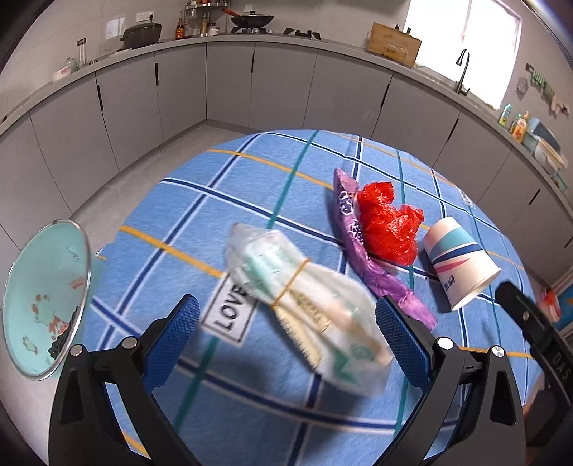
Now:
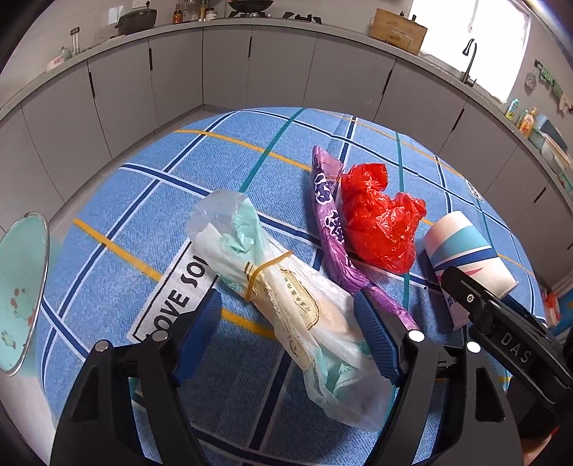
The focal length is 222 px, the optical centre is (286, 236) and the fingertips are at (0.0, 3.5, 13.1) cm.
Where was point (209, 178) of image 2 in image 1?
[250, 193]
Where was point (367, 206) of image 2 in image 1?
[380, 215]
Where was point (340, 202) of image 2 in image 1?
[358, 213]
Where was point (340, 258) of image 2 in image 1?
[362, 255]
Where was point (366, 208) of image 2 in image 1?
[379, 217]
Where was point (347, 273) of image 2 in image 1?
[368, 265]
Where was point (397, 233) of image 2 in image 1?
[403, 234]
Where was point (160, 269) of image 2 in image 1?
[220, 267]
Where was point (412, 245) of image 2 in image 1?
[415, 243]
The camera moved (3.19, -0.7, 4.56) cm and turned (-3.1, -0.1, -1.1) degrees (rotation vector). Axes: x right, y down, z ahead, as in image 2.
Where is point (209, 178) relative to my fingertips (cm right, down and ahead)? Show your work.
Same point in image 1: (250, 193)
Lens distortion: too large to triangulate
Estimated depth ~ 18.6 cm
Right of the camera ~ -7.0 cm
Down from the camera ~ -5.2 cm
Offset = (right, down, depth) - fingertips = (-7.0, -5.2, 18.6) - (0.0, 3.5, 13.1) = (-7.0, -8.7, 5.5) cm
If I closed now, would that point be between the fingertips? no
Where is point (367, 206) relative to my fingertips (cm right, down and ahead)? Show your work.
Same point in image 1: (380, 215)
Lens distortion: too large to triangulate
Estimated depth ~ 14.7 cm
Right of the camera ~ 5.7 cm
Down from the camera ~ -2.1 cm
Offset = (right, down, depth) - fingertips = (5.7, -2.1, 14.7) - (0.0, 3.5, 13.1) = (5.7, -5.6, 1.6) cm
If I closed now, would that point be between the fingertips? no
